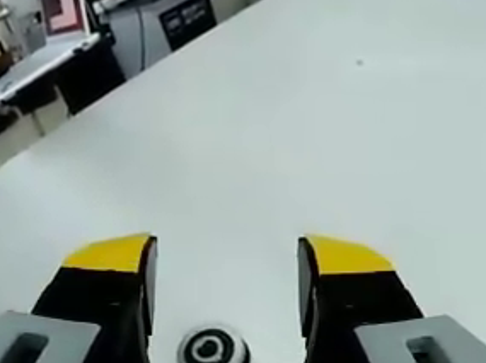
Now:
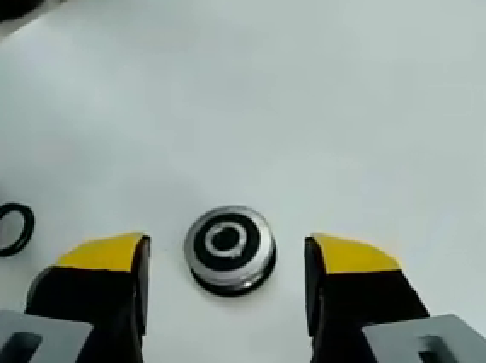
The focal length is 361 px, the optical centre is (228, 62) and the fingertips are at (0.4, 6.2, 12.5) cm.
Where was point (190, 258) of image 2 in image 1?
out of view
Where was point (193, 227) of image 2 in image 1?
[182, 342]
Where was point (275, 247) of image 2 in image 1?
[248, 350]
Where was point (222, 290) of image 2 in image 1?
out of view
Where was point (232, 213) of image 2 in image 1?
[212, 329]
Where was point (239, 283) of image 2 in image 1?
out of view
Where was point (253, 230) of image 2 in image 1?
[229, 342]
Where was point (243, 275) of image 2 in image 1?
out of view
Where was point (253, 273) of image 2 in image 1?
out of view
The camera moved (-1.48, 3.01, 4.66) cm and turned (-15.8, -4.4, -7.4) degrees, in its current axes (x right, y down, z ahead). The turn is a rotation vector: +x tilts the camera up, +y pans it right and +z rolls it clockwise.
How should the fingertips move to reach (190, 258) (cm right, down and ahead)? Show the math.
Same point in image 1: out of view, so can't triangulate
Depth ≈ 14.7 cm
Right of the camera ≈ -1.8 cm
Down from the camera ≈ 8.9 cm
From the fingertips = (right, down, depth) − fingertips = (-1.8, 8.9, 14.7) − (0.4, 6.2, 12.5) = (-2.2, 2.7, 2.2) cm
Between the fingers? no
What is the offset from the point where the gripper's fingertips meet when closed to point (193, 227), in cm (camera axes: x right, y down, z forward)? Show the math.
Same point in image 1: (182, 342)
Lens distortion: too large to triangulate
Depth ≈ 16.2 cm
Right of the camera ≈ -1.7 cm
Down from the camera ≈ 8.0 cm
From the fingertips = (right, down, depth) − fingertips = (-1.7, 8.0, 16.2) − (0.4, 6.2, 12.5) = (-2.1, 1.8, 3.7) cm
Between the fingers? no
